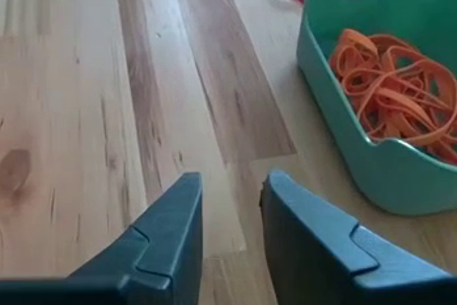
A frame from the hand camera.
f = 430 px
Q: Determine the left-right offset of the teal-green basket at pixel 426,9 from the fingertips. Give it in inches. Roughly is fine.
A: Right: 6 inches.
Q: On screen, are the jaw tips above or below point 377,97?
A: Below.
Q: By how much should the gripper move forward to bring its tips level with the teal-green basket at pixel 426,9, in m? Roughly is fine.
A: 0.19 metres.
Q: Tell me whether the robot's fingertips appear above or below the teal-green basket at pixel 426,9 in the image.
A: Below.
